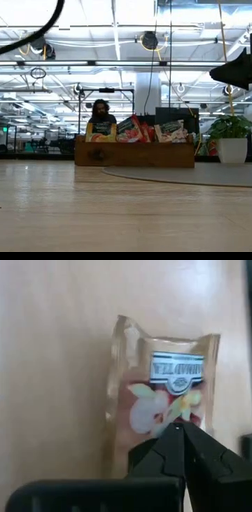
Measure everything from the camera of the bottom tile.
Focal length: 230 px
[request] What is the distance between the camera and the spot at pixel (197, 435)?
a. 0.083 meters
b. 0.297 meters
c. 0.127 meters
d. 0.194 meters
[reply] a
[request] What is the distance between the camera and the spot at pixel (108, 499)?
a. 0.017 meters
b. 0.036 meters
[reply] b
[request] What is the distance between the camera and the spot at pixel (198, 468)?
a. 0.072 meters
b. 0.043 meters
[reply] a
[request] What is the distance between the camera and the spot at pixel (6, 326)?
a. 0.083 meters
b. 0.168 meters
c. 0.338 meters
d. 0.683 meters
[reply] a
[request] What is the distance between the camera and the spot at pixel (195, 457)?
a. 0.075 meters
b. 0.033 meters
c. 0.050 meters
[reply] a
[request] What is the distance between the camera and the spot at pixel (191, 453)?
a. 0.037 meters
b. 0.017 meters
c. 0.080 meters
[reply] c
